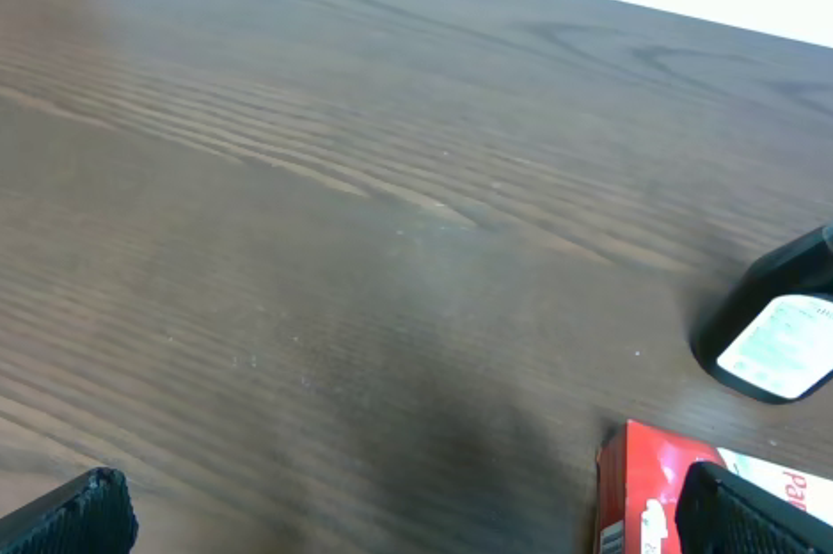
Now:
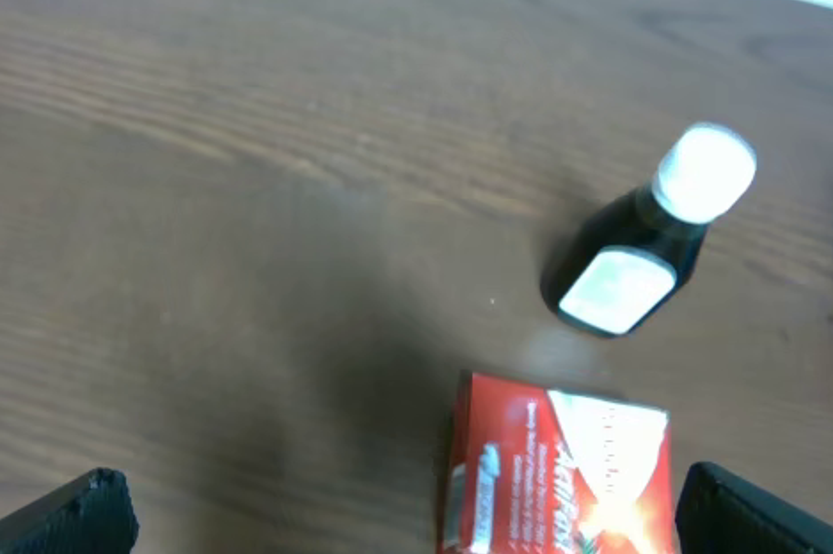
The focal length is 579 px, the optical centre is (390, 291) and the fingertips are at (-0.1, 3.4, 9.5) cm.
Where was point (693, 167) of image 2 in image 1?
out of view
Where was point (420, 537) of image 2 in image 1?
out of view
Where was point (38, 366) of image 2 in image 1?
[169, 373]
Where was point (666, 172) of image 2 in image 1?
out of view
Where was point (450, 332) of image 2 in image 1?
[591, 381]
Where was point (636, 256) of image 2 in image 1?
[823, 301]
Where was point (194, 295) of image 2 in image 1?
[324, 319]
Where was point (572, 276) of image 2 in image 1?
[737, 325]
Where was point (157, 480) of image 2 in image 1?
[276, 502]
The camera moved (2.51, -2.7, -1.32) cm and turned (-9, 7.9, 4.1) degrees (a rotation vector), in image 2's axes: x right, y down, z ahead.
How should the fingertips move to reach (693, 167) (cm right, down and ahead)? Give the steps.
In image 1: out of view, so can't triangulate
Depth by eye ≈ 21.3 cm
Right of the camera ≈ 11.3 cm
Down from the camera ≈ -4.6 cm
Offset = (right, down, depth) - fingertips = (11.3, -4.6, 21.3) - (-0.1, 3.4, 9.5) = (11.4, -8.0, 11.8) cm
Is that point where the fingertips would close? no
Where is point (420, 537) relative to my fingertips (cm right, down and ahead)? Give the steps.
In image 1: out of view, so can't triangulate
Depth by eye ≈ 23.2 cm
Right of the camera = (x - centre x) · depth / focal length = (420 - 390) · 23.2 / 579 = 1.2 cm
Down from the camera = (y - centre y) · depth / focal length = (537 - 291) · 23.2 / 579 = 9.9 cm
Offset = (right, down, depth) - fingertips = (1.2, 9.9, 23.2) - (-0.1, 3.4, 9.5) = (1.3, 6.5, 13.7) cm
Is that point where the fingertips would close? no
